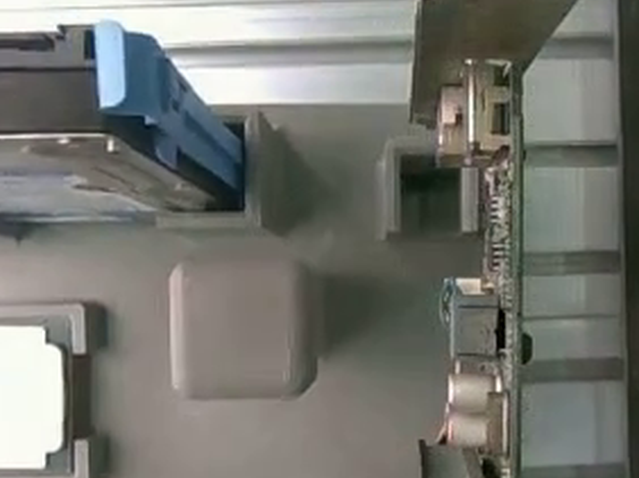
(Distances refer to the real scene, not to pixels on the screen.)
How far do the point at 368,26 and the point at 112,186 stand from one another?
0.138 m

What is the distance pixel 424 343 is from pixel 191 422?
90 mm

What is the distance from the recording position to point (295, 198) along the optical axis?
13.07 inches

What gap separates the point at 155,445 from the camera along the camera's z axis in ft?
1.078

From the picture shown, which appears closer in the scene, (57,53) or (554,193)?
(57,53)

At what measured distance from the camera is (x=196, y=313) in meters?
0.189

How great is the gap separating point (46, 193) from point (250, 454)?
125 mm

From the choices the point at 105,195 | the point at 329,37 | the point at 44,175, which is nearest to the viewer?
the point at 44,175

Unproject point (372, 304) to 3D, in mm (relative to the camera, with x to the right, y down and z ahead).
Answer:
(20, 24, 327)

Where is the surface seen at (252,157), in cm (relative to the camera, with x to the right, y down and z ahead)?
(-2.1, -2.6, 29.7)

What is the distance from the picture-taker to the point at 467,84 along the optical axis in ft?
0.484

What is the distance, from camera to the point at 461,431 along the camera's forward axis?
0.505ft

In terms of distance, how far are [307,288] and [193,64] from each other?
17.3 centimetres

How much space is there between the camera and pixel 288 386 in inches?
7.44

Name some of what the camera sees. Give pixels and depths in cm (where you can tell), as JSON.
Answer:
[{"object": "grey plastic holder tray", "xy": [245, 447], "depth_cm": 32.6}, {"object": "square processor chip", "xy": [3, 399], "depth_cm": 31.8}, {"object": "gpu", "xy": [467, 395]}]

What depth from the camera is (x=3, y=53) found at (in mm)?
185

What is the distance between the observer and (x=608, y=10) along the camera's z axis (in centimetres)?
32.9

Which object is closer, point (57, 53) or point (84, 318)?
point (57, 53)
